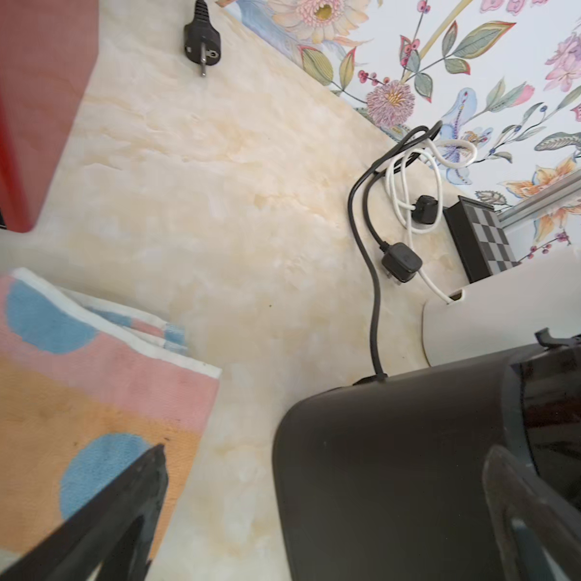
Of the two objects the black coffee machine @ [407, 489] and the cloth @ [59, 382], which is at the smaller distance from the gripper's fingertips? The black coffee machine
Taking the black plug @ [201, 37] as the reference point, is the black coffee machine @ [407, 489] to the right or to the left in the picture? Right
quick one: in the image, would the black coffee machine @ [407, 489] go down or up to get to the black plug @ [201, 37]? Up
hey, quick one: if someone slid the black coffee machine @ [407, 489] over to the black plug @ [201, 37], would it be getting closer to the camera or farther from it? Farther
